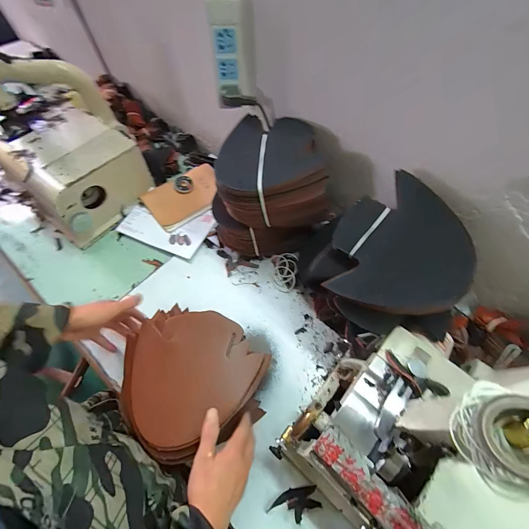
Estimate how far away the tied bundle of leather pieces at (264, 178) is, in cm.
51.7
